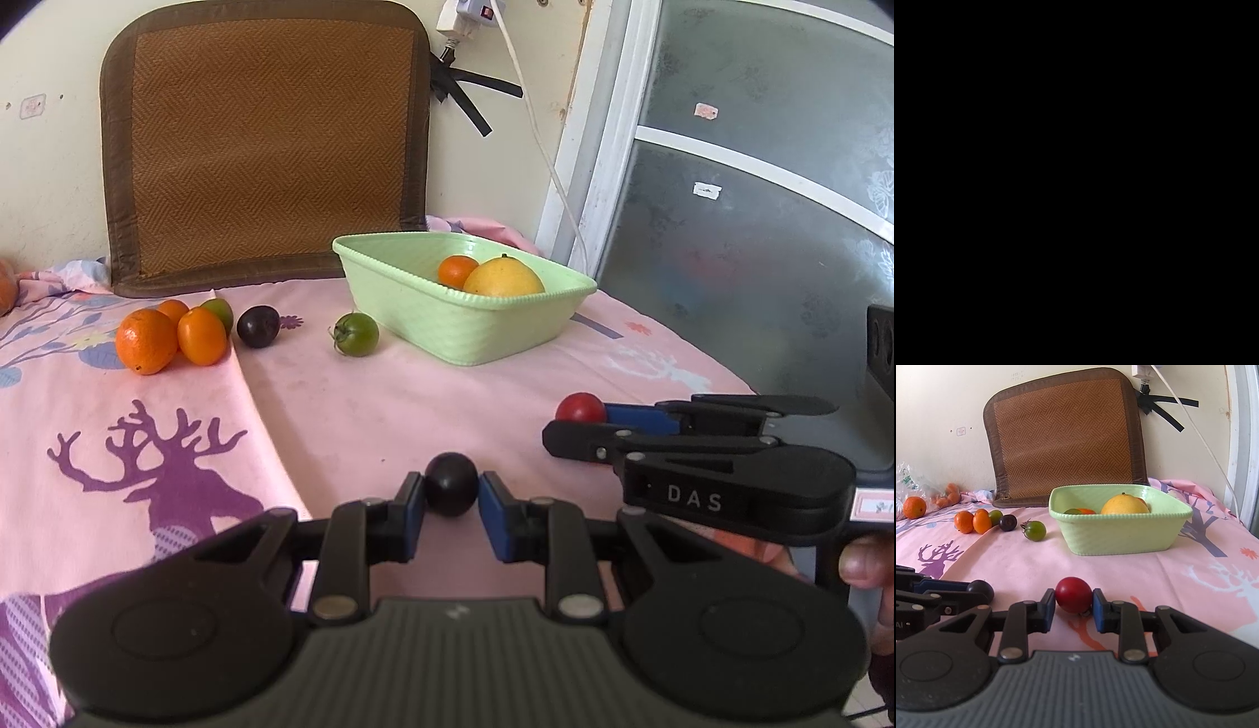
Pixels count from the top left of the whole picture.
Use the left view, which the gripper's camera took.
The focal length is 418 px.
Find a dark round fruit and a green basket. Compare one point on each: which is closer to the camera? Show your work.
Dark round fruit: pixel (452, 485), depth ≈ 15.1 cm
Green basket: pixel (476, 328), depth ≈ 25.0 cm
Depths: 15.1 < 25.0
Closer: dark round fruit
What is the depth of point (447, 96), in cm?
46.4
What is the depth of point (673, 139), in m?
0.461
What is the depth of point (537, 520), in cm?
10.6
